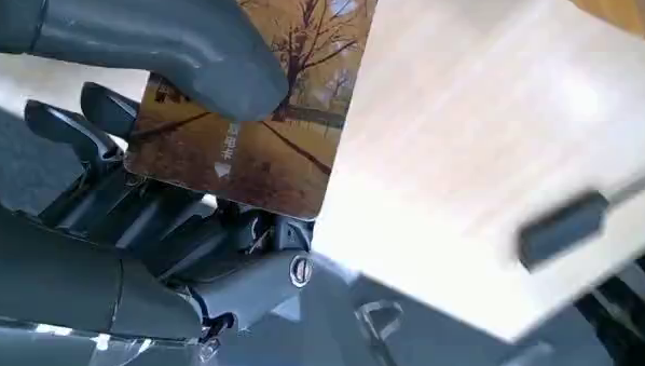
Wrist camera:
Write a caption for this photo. A dark robotic hand grips a card with a golden tree scene beside a pale surface.
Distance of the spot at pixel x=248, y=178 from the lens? 128 mm
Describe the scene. A dark gray robotic hand with jointed fingers holds a card printed with an autumn-toned tree scene. To the right is a pale, wood-toned surface with a blurry dark object over it. The area below is dark gray, with a metal clip-like item partly in view.
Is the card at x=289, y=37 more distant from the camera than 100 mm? yes
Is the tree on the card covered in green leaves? No, its branches look bare.
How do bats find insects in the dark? Many bats use echolocation, making high-pitched calls and listening for the echoes.
